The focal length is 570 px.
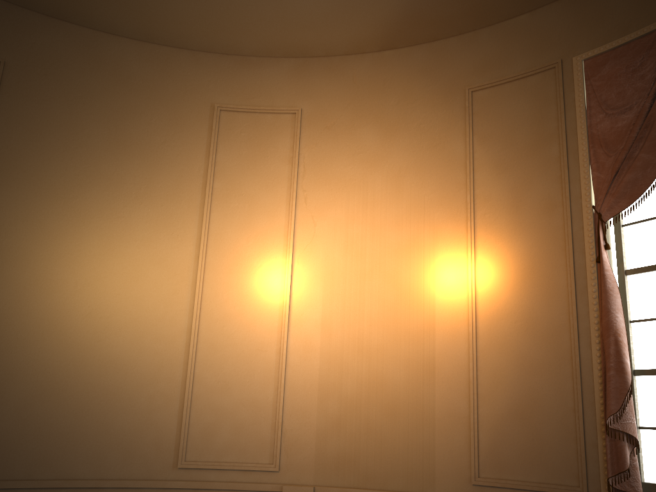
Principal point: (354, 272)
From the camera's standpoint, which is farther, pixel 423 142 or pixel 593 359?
pixel 423 142

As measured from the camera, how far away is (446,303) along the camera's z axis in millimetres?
3954

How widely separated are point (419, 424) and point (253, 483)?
1230 mm

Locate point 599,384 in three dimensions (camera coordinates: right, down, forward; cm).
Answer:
(143, 65, 331)

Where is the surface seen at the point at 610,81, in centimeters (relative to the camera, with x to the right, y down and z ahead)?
(162, -121, 360)

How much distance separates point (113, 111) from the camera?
4.42 meters

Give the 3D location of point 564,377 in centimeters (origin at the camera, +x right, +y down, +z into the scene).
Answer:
(128, 64, 344)

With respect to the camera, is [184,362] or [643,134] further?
[184,362]

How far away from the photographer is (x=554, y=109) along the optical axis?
3.86 meters

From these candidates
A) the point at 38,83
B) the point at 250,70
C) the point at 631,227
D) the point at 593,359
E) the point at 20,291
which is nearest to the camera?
the point at 593,359

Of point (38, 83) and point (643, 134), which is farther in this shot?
point (38, 83)

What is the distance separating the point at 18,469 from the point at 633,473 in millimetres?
3773

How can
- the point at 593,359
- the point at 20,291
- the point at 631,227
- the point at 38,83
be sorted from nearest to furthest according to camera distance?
the point at 593,359 < the point at 631,227 < the point at 20,291 < the point at 38,83

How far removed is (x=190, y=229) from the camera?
4.37 metres

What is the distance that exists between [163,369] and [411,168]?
236cm

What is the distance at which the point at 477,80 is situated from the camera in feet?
13.9

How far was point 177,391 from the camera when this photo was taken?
4.08m

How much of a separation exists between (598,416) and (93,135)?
13.2 ft

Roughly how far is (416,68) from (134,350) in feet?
9.95

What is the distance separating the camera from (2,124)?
160 inches

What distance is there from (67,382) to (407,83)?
3.34 metres

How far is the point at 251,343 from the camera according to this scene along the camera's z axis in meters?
4.20

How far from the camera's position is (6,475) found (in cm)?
367
